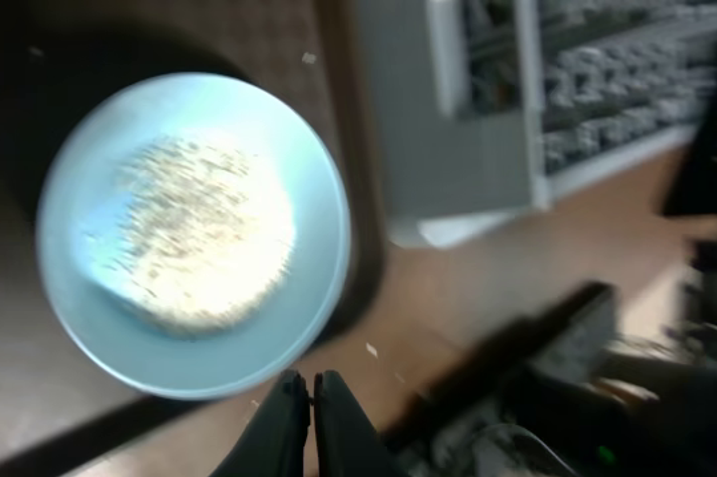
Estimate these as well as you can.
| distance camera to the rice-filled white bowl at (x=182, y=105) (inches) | 6 |
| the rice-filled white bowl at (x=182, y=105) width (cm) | 12 |
